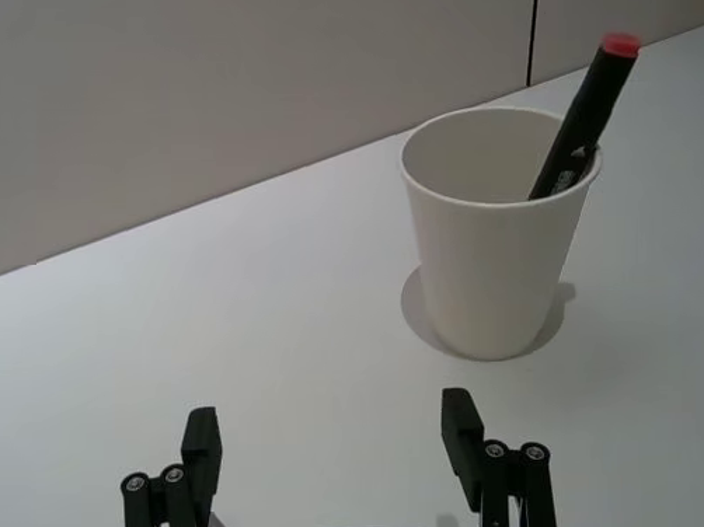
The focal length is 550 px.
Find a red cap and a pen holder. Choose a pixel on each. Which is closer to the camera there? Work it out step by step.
Red cap: pixel (621, 45), depth ~ 21.1 cm
Pen holder: pixel (494, 245), depth ~ 23.8 cm
Compare the depths: 21.1 < 23.8
Closer: red cap
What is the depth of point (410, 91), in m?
0.48
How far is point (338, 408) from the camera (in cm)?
28.8
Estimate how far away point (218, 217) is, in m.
0.44
